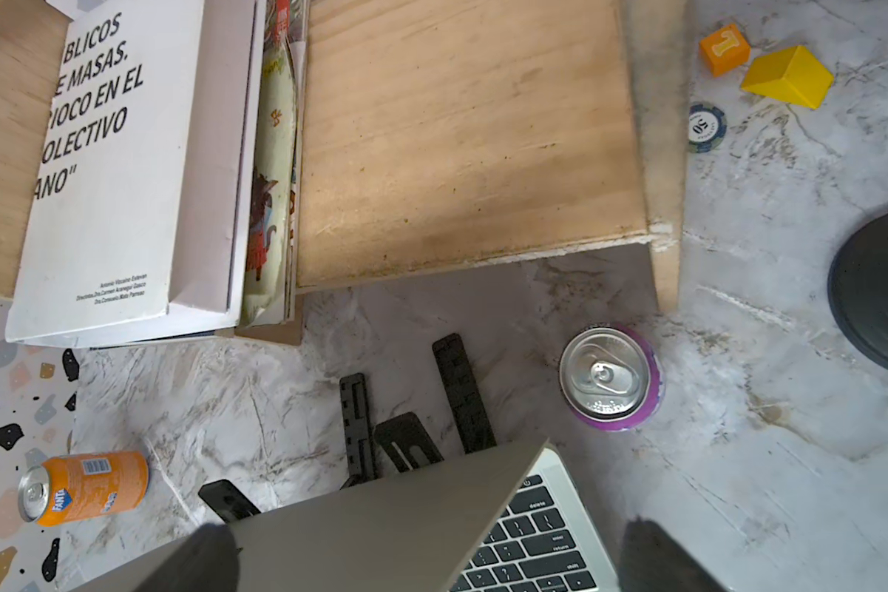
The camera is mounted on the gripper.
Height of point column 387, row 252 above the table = 9 inches
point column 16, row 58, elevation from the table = 12 inches
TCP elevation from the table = 14 inches
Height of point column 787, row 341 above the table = 0 inches
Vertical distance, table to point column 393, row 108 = 9 inches
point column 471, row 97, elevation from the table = 9 inches
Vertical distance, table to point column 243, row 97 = 10 inches
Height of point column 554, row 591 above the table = 3 inches
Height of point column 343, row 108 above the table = 9 inches
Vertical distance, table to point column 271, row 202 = 9 inches
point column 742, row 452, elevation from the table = 0 inches
